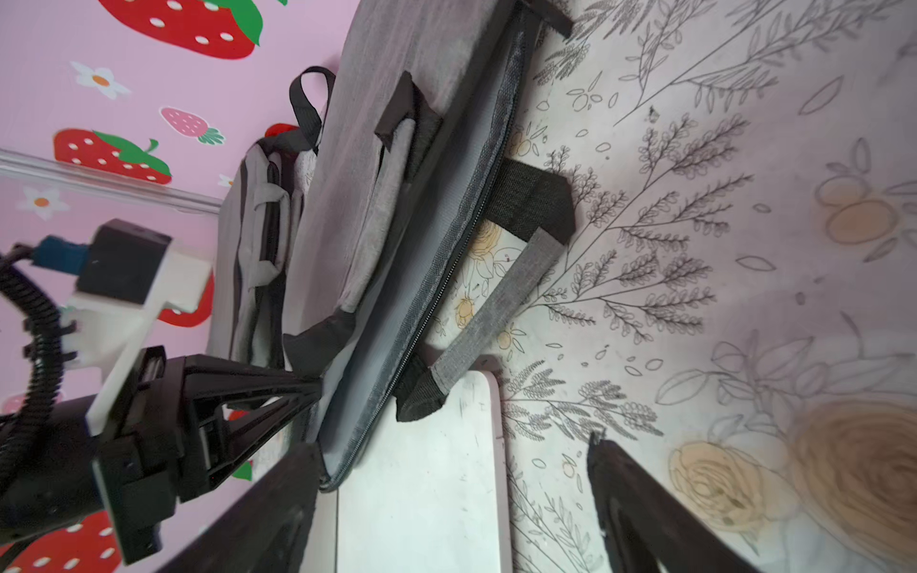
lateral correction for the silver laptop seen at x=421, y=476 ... 2.2 cm left
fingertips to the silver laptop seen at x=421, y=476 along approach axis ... 7.6 cm
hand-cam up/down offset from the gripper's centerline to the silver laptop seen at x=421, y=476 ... 11.9 cm down
